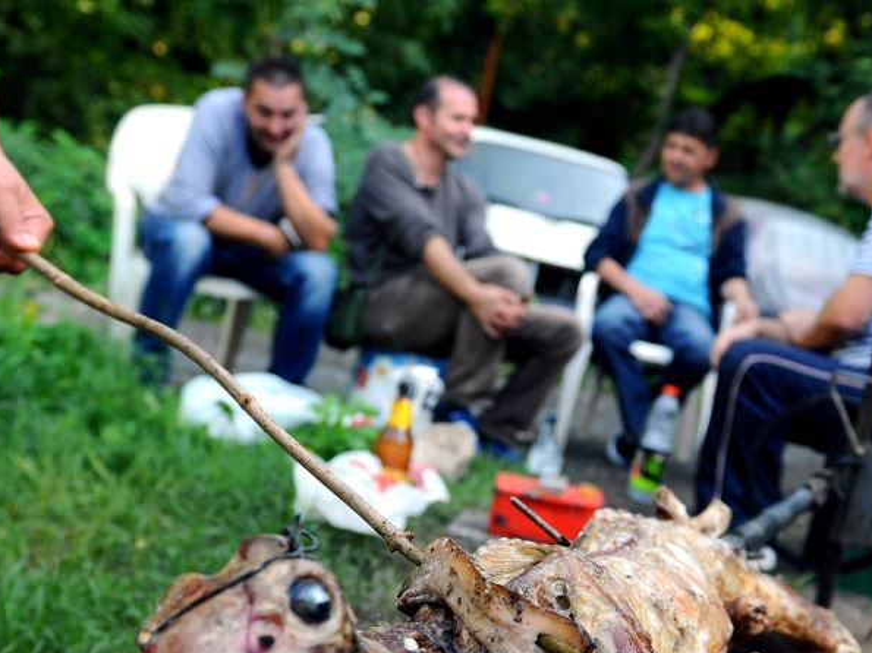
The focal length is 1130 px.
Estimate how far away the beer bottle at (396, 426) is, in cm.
450.0
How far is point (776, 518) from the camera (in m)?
3.29
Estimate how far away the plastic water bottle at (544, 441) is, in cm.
594.5
